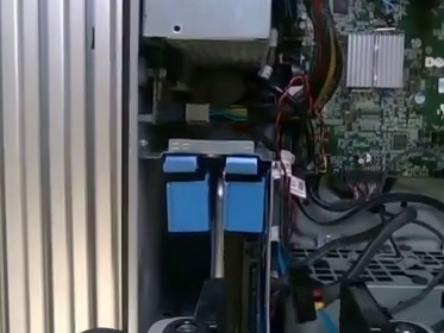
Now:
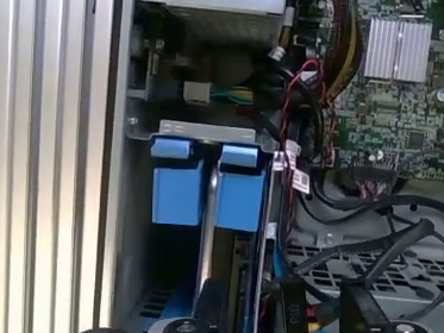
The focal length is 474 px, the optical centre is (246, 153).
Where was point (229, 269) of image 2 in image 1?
[240, 268]
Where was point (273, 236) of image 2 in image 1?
[276, 238]
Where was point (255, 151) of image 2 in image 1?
[255, 160]
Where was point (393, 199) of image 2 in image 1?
[384, 197]
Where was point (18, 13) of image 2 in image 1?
[23, 54]
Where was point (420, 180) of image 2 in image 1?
[407, 178]
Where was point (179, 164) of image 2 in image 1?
[188, 177]
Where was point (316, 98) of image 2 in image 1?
[304, 110]
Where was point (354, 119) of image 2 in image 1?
[341, 126]
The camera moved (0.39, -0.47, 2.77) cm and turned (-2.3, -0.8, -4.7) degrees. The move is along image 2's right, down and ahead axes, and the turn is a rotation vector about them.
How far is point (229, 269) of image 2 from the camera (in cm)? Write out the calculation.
Same point in image 1: (240, 268)
Lens distortion: small
Corrected for the turn = (240, 268) rotated by (2.3, 0.8, 4.7) degrees = (238, 247)
Disparity in y = 247 − 269 = -22 px
Pixels from centre = 247 − 153 = 94 px
Depth = (focal length × move down − pixels from centre × move ahead) / disparity = (474 × (-0.47) − 94 × 2.77) / (-22) = (-222.78 − 260.38) / (-22) = -483.16 / (-22) = 22.0 cm
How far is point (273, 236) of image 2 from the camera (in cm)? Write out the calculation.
Same point in image 1: (276, 238)
Lens distortion: small
Corrected for the turn = (276, 238) rotated by (2.3, 0.8, 4.7) degrees = (276, 221)
Disparity in y = 221 − 236 = -15 px
Pixels from centre = 221 − 153 = 68 px
Depth = (focal length × move down − pixels from centre × move ahead) / disparity = (474 × (-0.47) − 68 × 2.77) / (-15) = (-222.78 − 188.36) / (-15) = -411.14 / (-15) = 27.4 cm
